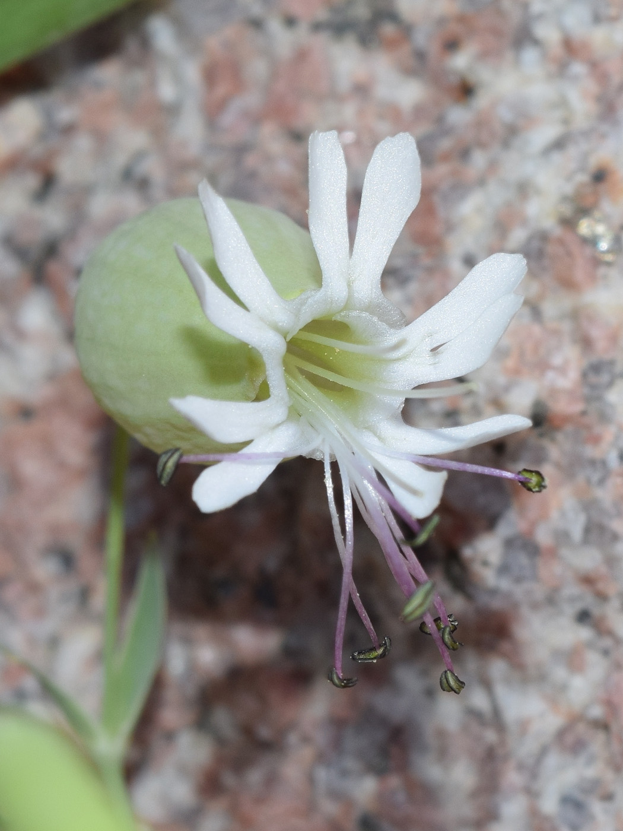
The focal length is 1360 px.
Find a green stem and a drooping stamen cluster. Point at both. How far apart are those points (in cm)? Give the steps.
Green stem: at (110, 621), depth: about 7.1 cm
Drooping stamen cluster: at (361, 477), depth: about 5.7 cm
Gap in the image plane: about 1.5 cm
Depth gap = 7.1 - 5.7 = 1.4 cm
Distance = sqrt(gap in the image plane^2 + depth gap^2) = sqrt(1.5^2 + 1.4^2) = 2.1 cm
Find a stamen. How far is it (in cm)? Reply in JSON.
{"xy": [345, 552], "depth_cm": 5.8}
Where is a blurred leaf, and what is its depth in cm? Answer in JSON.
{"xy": [137, 650], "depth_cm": 7.1}
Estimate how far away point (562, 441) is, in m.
0.07
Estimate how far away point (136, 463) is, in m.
0.08
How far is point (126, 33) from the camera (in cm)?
7.9
